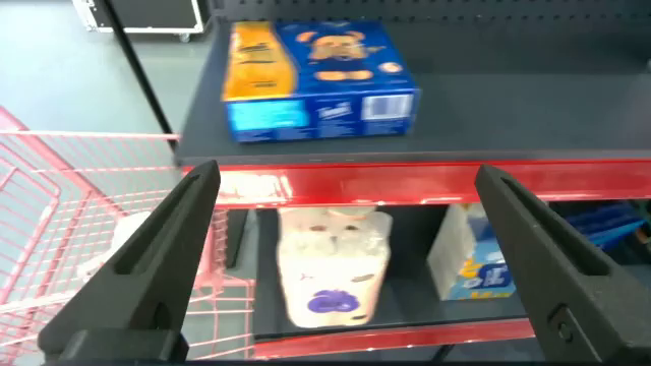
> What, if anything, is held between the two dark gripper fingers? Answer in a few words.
Nothing, the gripper is empty
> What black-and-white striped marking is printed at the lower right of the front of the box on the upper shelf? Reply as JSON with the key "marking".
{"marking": "barcode"}
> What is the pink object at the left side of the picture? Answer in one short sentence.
It is a pink wire shopping basket or cart.
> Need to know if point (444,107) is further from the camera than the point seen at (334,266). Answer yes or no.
No
